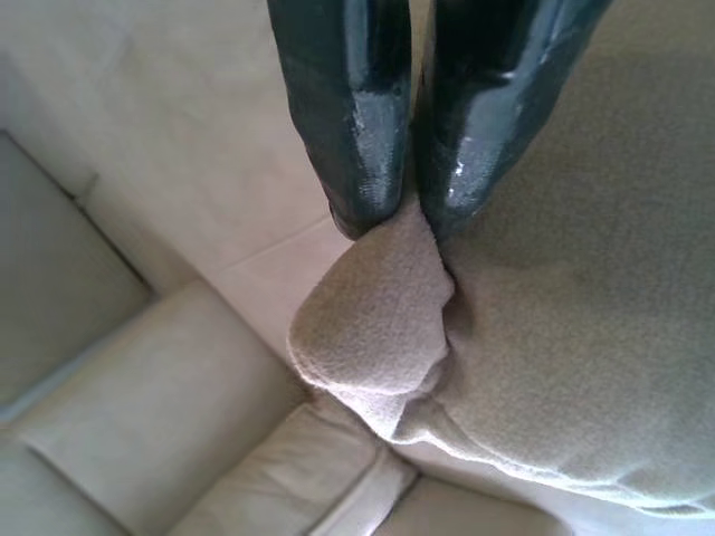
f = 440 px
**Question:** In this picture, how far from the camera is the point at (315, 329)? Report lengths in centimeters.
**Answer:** 6.9 centimeters

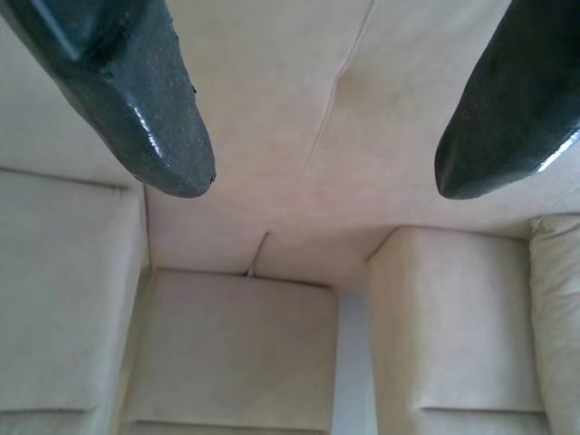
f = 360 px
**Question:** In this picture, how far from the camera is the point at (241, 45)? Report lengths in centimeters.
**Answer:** 48.1 centimeters

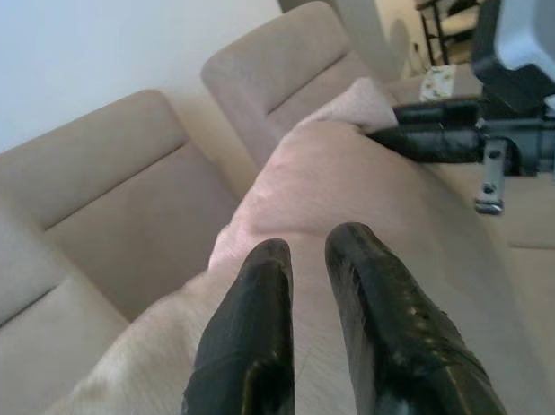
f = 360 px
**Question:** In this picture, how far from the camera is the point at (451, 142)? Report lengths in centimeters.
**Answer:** 21.4 centimeters

